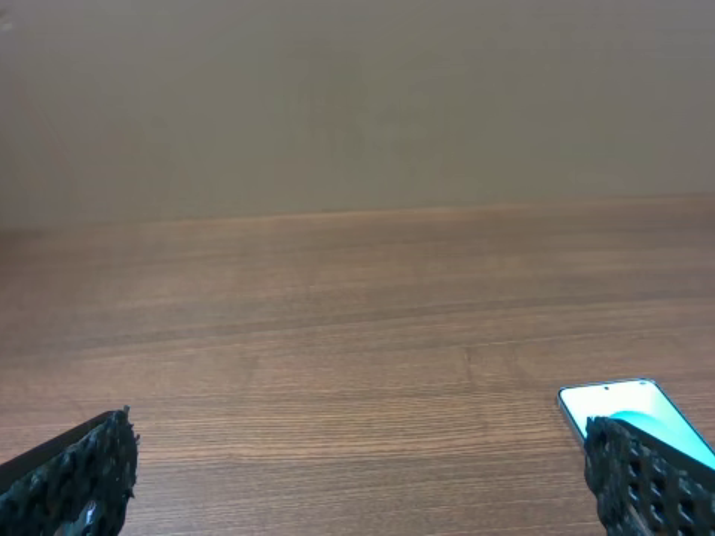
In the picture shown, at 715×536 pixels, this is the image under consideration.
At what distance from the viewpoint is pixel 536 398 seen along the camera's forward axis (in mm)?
331

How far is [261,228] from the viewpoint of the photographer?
59.9cm

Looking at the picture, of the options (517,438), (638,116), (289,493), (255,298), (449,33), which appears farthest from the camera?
(638,116)

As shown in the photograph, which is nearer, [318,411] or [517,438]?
[517,438]

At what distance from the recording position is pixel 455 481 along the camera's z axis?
0.279 metres

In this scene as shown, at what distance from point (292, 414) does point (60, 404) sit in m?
0.175

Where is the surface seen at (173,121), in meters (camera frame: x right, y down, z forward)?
(-0.216, -0.173, 0.574)

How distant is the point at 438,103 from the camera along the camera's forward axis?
0.562 metres

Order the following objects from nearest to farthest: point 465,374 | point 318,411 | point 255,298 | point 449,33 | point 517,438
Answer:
point 517,438 → point 318,411 → point 465,374 → point 255,298 → point 449,33

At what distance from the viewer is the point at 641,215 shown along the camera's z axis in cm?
57.0

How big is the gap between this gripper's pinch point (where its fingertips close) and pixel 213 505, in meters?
0.225

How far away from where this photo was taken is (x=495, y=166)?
0.599 metres

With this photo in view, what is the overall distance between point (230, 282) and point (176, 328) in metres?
0.079

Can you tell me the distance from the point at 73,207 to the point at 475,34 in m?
0.537

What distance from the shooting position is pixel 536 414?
318 millimetres

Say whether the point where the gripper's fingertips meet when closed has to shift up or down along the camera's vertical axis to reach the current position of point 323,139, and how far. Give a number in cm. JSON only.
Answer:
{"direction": "up", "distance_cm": 18.9}

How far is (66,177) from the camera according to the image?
0.610 m

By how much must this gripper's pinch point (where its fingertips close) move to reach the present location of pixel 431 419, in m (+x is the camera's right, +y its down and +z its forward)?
(0.048, 0.067, 0.226)

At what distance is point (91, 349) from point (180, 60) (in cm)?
32.7

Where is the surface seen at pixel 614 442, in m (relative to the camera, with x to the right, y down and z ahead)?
(0.048, 0.033, 0.089)

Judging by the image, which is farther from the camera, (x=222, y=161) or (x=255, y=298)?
(x=222, y=161)

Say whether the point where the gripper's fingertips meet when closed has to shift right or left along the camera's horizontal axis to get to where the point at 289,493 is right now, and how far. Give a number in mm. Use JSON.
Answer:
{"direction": "left", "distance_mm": 41}

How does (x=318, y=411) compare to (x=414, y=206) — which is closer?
(x=318, y=411)

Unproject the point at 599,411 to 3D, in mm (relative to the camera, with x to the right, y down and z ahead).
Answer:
(156, 93, 306)

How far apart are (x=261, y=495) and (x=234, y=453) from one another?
0.126 feet

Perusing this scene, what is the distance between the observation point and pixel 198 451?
0.310m
